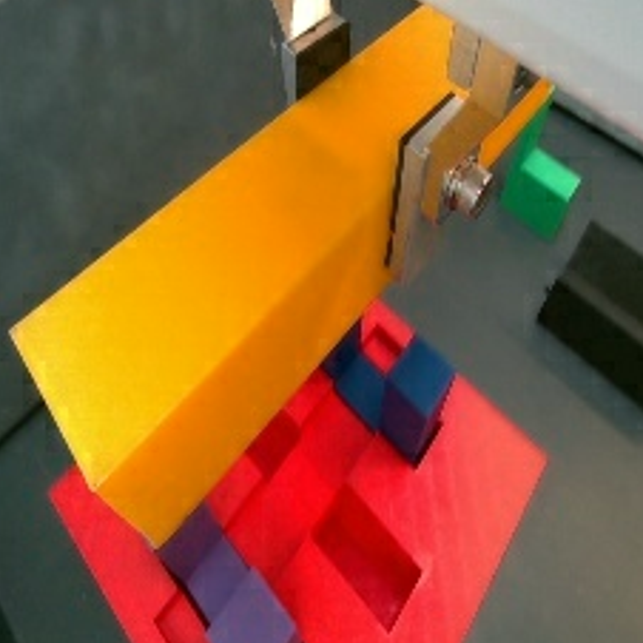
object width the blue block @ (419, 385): 3.2 centimetres
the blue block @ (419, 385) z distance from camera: 25.6 centimetres
